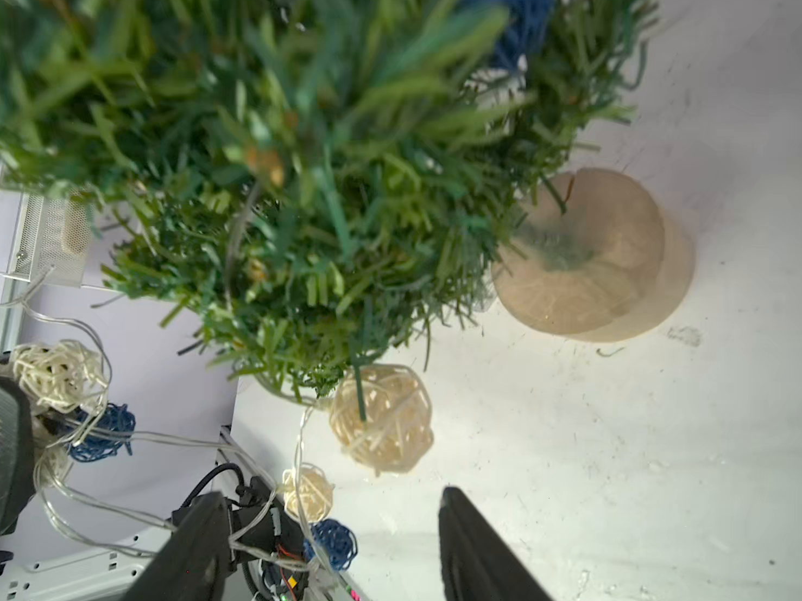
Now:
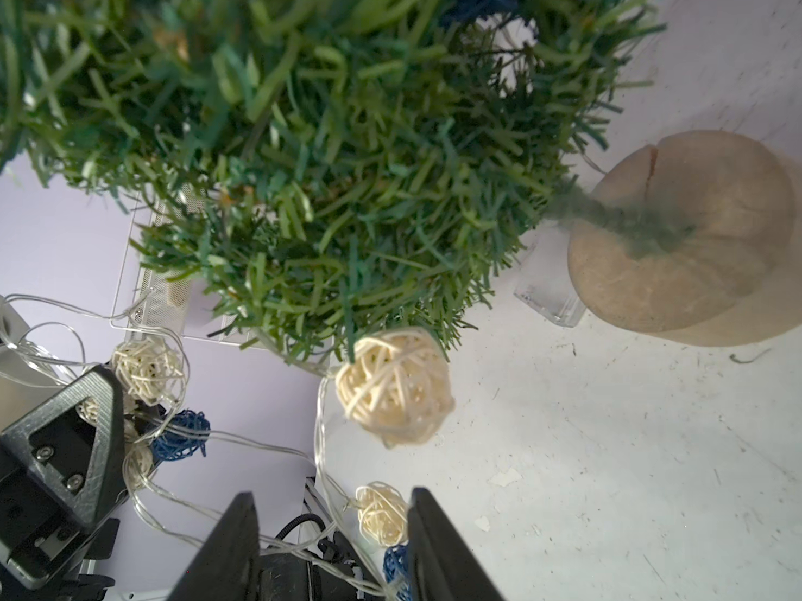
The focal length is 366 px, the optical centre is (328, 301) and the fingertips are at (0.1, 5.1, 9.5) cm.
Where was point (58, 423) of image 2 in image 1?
out of view
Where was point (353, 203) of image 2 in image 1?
[375, 273]
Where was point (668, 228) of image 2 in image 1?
[576, 252]
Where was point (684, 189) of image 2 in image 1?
[592, 219]
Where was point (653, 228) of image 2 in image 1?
[565, 250]
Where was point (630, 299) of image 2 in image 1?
[538, 304]
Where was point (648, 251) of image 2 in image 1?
[557, 266]
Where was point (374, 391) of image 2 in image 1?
[377, 435]
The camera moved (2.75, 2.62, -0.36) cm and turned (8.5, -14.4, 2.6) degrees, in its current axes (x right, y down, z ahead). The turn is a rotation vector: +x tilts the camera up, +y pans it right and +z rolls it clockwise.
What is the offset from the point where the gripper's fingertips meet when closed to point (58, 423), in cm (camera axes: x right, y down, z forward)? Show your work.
In image 1: out of view, so can't triangulate
Depth by eye ≈ 20.0 cm
Right of the camera ≈ -14.8 cm
Down from the camera ≈ 6.3 cm
Offset = (right, down, depth) - fingertips = (-14.8, 6.3, 20.0) - (0.1, 5.1, 9.5) = (-14.9, 1.2, 10.5) cm
Would closing now pinch that exact spot? no
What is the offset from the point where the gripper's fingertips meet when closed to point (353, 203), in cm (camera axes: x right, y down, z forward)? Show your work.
In image 1: (375, 273)
Lens distortion: small
Corrected for the turn = (375, 273) rotated by (-8.5, 14.4, -2.6) degrees = (474, 323)
Disparity in x = 474 - 353 = 121 px
Pixels from centre = 474 - 328 = 146 px
Depth = (focal length * move right - pixels from centre * move ahead) / disparity = (366 * 2.75 - 146 * (-0.36)) / 121 = (1006.5 - (-52.56)) / 121 = 1059.06 / 121 = 8.8 cm
Right of the camera = (x - centre x) * depth / focal length = (353 - 328) * 8.8 / 366 = 0.6 cm
Down from the camera = (y - centre y) * depth / focal length = (203 - 301) * 8.8 / 366 = -2.4 cm
Offset = (right, down, depth) - fingertips = (0.6, -2.4, 8.8) - (0.1, 5.1, 9.5) = (0.5, -7.5, -0.7) cm
Would closing now pinch that exact spot? no
